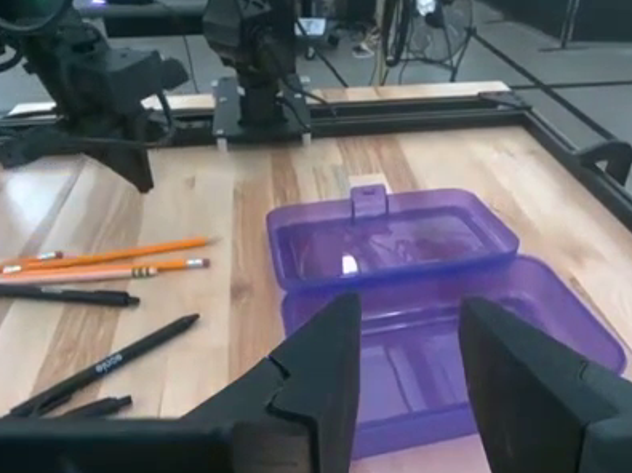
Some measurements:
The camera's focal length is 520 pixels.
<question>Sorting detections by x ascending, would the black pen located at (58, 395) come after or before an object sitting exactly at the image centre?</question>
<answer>before</answer>
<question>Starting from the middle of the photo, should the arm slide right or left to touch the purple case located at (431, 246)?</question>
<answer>right</answer>
